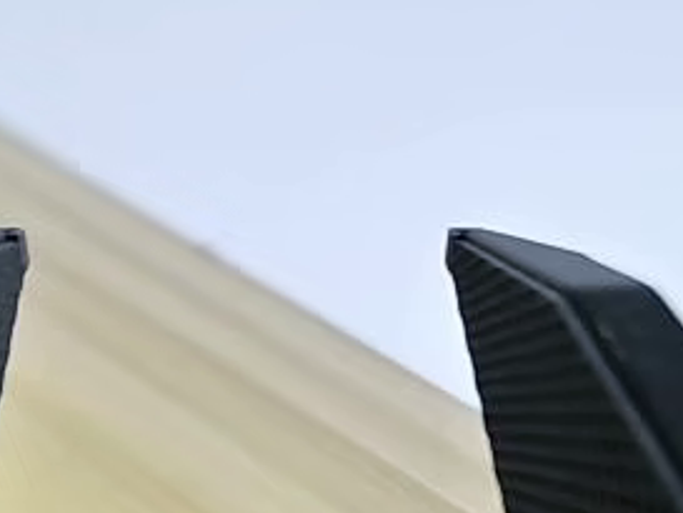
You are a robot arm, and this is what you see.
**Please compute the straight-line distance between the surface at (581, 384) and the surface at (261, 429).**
approximately 0.449 m

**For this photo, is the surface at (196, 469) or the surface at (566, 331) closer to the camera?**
the surface at (566, 331)

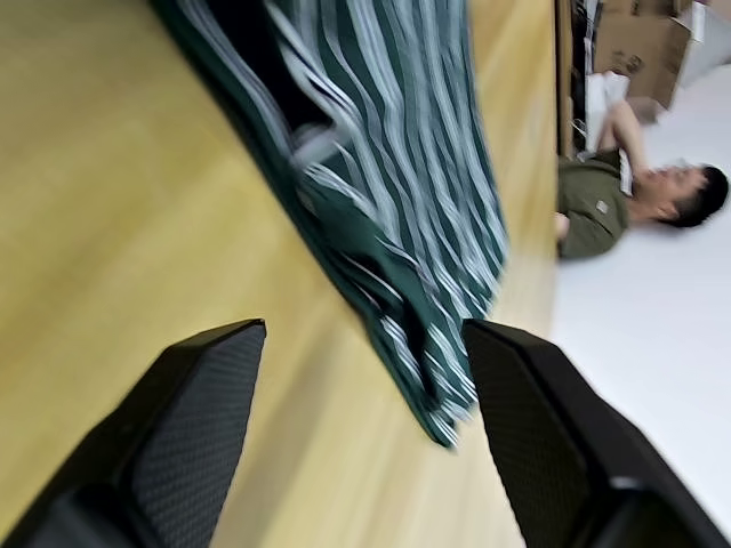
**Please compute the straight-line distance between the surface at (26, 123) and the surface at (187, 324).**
approximately 0.061 m

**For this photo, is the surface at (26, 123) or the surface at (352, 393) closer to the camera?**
the surface at (26, 123)

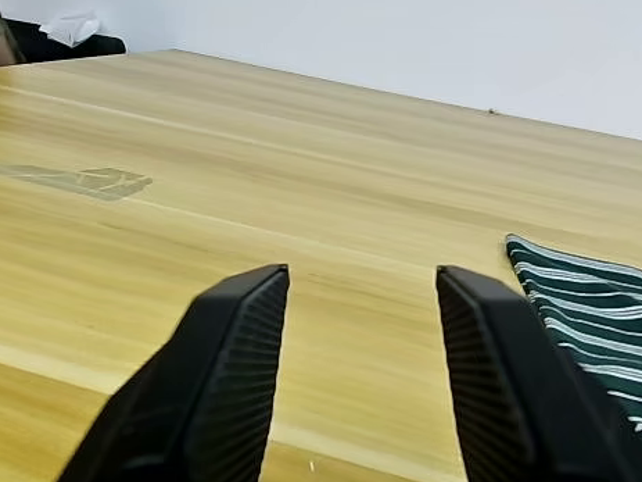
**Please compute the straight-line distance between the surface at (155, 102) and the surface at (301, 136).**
approximately 0.189 m

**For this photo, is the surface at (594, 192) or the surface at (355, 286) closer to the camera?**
the surface at (355, 286)

